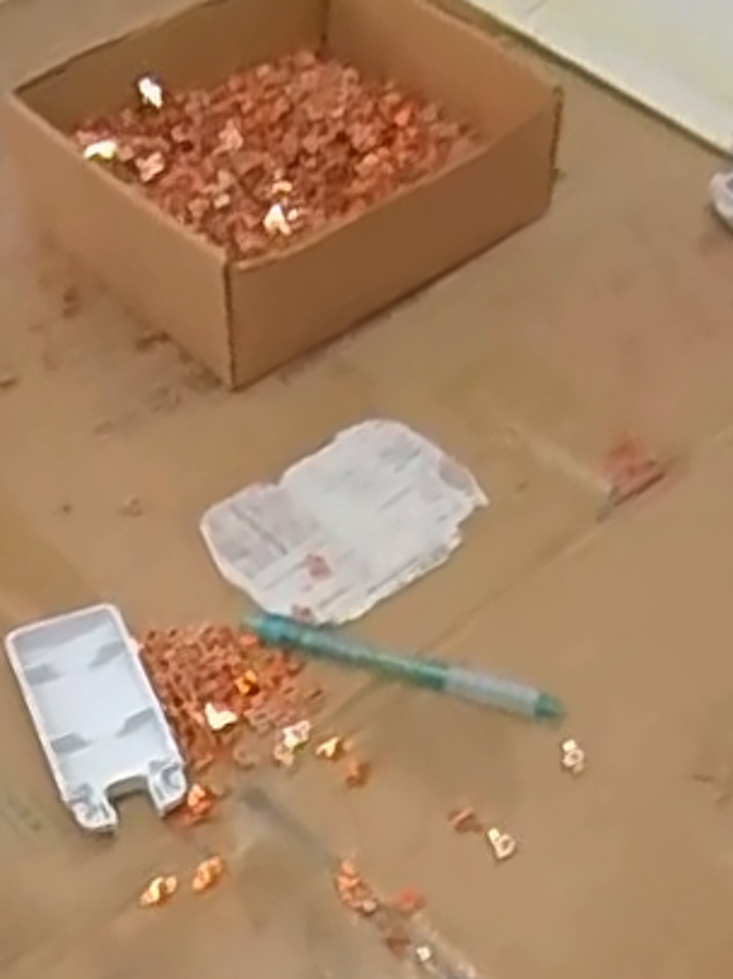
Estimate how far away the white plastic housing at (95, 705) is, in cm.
54.9
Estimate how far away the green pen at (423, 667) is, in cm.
57.3
